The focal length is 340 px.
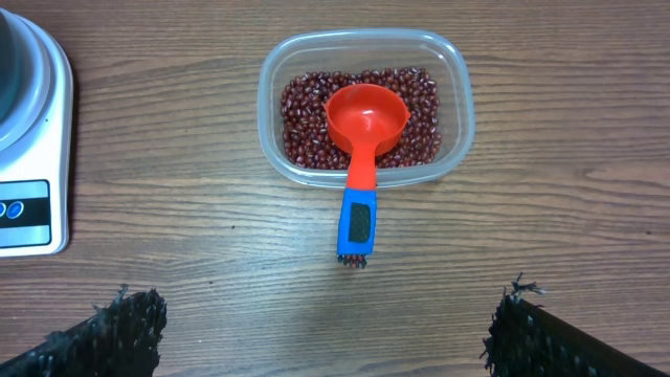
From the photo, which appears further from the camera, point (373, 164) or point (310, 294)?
point (310, 294)

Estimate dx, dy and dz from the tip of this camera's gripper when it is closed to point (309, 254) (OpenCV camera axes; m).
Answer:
(-0.020, 0.025, 0.207)

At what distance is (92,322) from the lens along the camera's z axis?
7.0cm

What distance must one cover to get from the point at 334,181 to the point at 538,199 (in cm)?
20.6

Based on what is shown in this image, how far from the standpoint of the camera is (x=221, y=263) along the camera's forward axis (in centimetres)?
29.9

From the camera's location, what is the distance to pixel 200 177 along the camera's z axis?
311mm

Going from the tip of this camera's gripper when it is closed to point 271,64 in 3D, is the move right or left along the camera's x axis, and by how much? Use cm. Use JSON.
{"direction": "left", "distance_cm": 4.5}

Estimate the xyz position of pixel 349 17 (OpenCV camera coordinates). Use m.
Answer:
(0.017, -0.172, 0.342)

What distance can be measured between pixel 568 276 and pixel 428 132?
0.606ft

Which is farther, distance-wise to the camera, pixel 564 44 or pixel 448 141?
pixel 564 44

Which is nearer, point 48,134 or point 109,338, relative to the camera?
point 109,338

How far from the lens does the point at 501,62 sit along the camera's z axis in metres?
0.339

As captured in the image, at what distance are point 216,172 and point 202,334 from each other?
0.142 meters

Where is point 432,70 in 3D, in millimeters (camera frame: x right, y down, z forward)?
(84, -97, 283)

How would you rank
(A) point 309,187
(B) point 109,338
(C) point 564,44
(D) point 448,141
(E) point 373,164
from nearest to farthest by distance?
1. (B) point 109,338
2. (E) point 373,164
3. (D) point 448,141
4. (A) point 309,187
5. (C) point 564,44

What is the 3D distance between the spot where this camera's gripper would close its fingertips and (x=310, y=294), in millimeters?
211

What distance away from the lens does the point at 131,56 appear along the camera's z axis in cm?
32.8

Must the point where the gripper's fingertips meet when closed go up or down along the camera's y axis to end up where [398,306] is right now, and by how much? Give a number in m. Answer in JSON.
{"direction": "down", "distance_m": 0.070}

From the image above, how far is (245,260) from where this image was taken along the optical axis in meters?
0.300

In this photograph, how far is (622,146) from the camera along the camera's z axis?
1.075 feet

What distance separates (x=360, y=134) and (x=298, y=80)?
0.070 metres

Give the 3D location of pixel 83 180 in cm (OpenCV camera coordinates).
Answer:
(-22.7, -0.6, 30.7)

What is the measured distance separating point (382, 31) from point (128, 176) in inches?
10.03

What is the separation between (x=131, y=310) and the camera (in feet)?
0.261

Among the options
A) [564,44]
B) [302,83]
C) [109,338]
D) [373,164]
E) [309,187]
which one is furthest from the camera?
[564,44]

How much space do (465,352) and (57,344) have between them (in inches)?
12.04

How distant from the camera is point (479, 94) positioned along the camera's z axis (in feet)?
1.090
